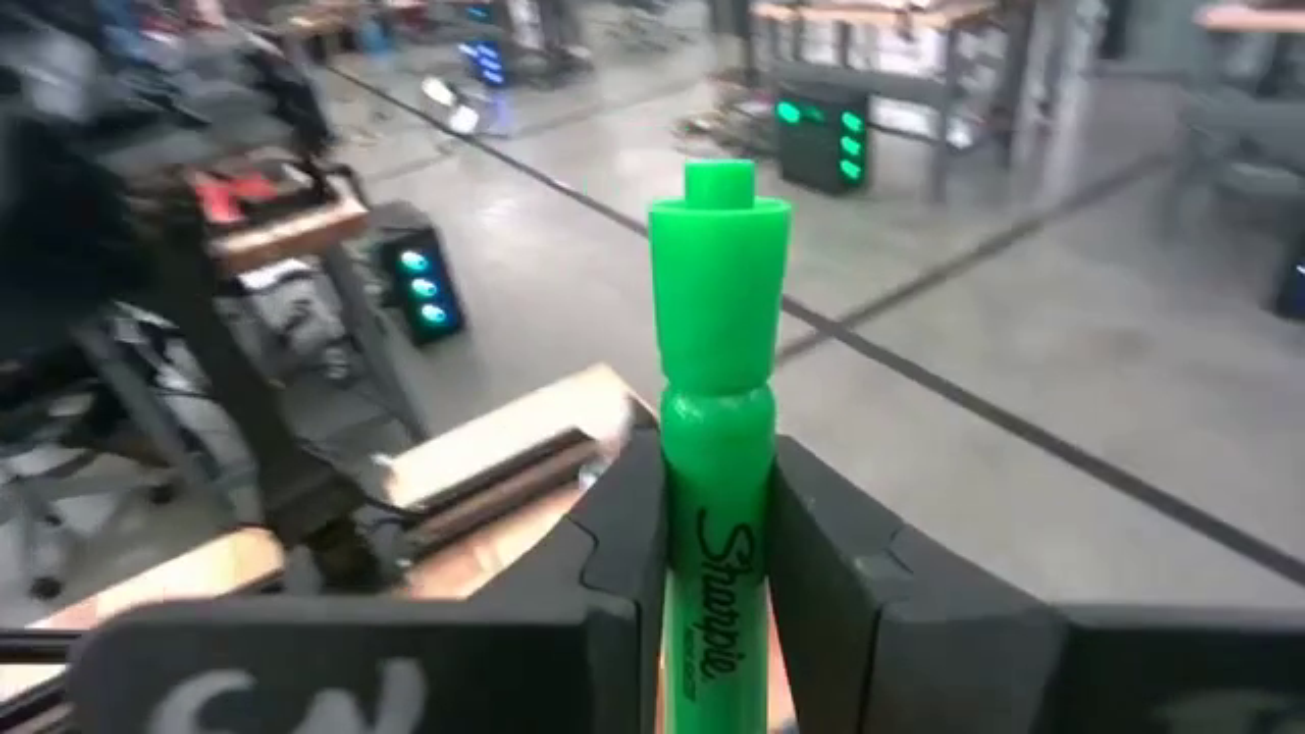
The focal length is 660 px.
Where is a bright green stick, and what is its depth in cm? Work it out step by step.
Pixel: (718, 268)
Edge pixels: (661, 446), (775, 446)
Size in pixels = 775 - 661 = 114 px
Physical size ≈ 1.7 cm
Depth = focal length · physical size / size in pixels = 660 · 1.7 / 114 = 9.8 cm
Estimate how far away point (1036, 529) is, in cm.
163.9
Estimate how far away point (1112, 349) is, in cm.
217.1
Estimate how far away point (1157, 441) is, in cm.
181.8
